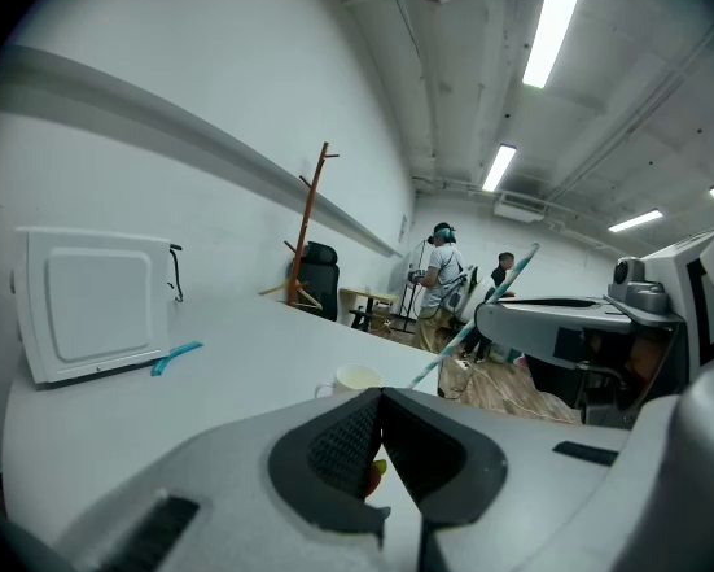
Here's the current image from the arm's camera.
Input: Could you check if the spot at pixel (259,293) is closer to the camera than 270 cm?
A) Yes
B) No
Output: A
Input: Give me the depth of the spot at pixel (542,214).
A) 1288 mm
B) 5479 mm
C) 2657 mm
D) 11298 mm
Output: C
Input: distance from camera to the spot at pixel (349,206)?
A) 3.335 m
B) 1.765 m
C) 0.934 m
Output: B
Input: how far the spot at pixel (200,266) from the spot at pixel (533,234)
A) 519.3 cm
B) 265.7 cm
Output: A
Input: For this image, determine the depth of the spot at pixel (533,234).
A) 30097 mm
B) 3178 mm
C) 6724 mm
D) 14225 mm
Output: B
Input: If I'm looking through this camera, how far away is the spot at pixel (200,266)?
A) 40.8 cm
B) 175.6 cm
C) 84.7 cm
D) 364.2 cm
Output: C
